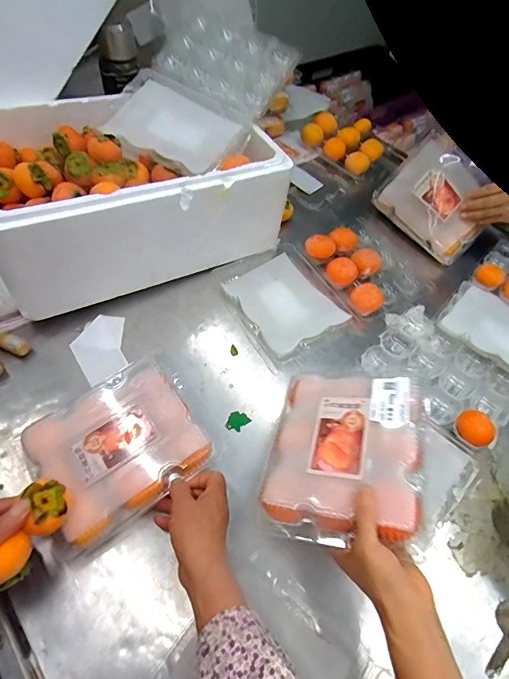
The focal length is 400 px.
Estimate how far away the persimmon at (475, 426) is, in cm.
57.7
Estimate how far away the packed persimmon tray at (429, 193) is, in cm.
78.1
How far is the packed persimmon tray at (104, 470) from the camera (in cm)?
49.8
